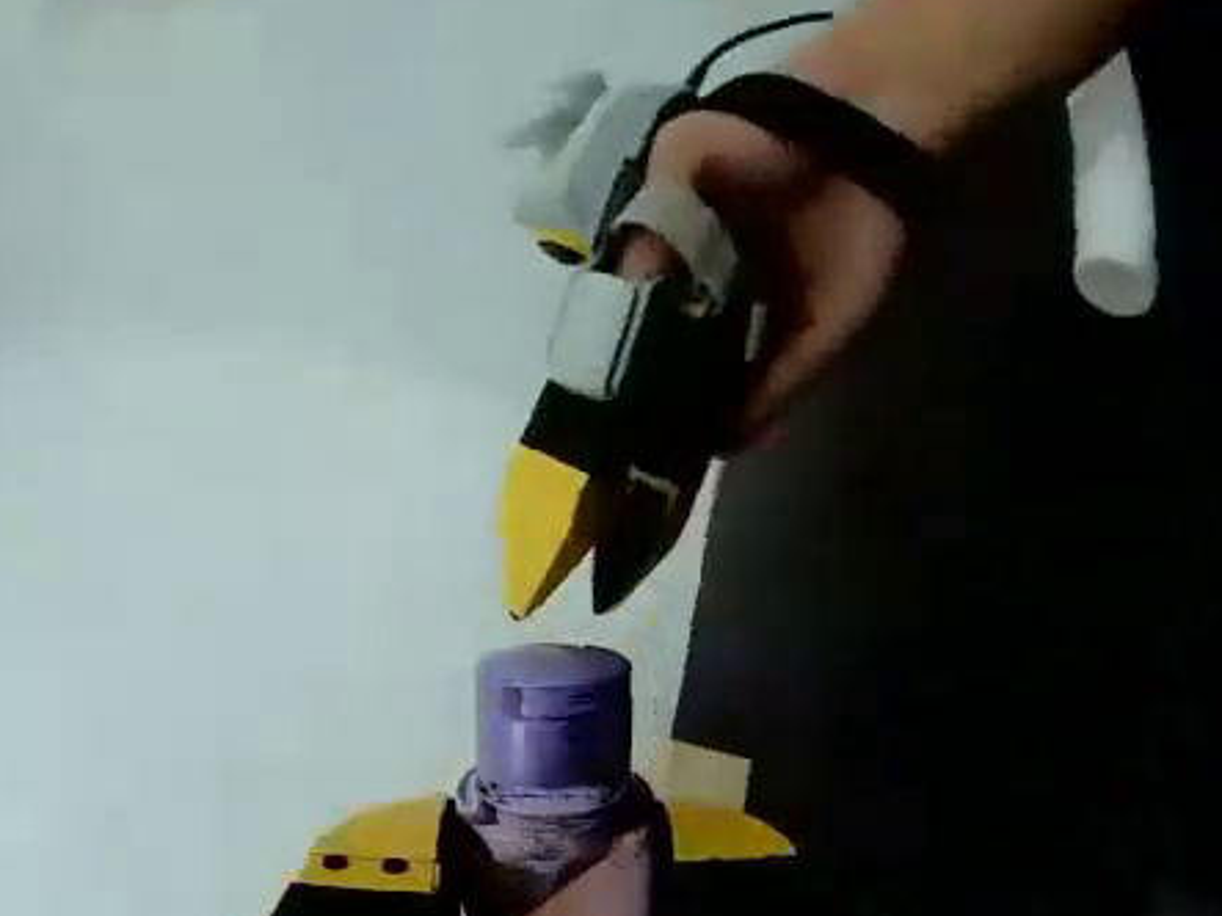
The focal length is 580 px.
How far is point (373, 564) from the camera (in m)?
0.596
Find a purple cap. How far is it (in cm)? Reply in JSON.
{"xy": [553, 702], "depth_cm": 8.8}
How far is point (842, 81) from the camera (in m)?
0.109
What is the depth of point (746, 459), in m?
0.556
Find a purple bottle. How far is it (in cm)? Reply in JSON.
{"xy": [553, 798], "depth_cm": 8.7}
